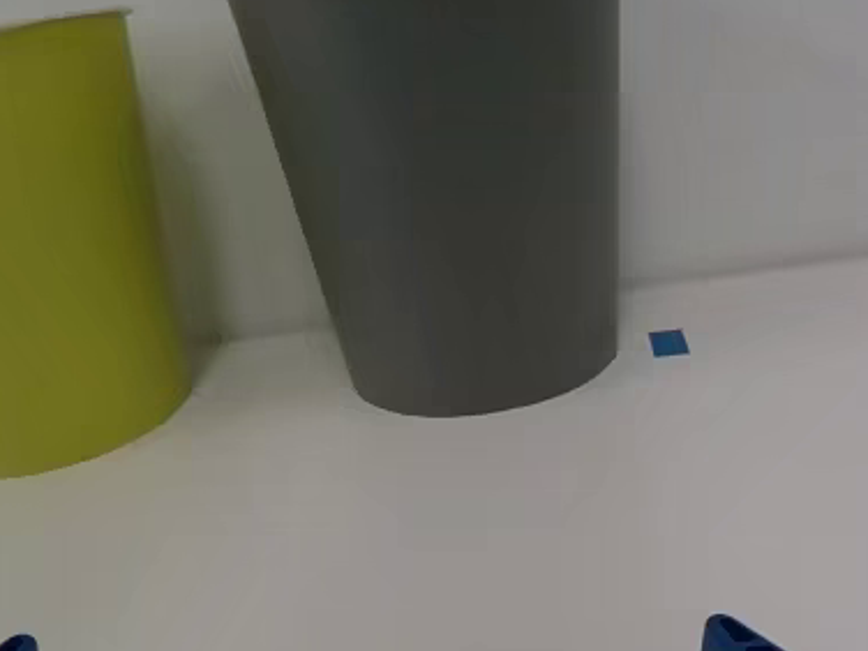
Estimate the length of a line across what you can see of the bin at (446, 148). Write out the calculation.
Physical size ≈ 16.6 cm
Edge pixels: (297, 204), (618, 136)
Size in pixels = √((618 − 297)² + (204 − 136)²) = 328 px
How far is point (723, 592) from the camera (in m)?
0.31
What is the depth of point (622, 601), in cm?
31.6
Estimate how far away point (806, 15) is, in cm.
53.3
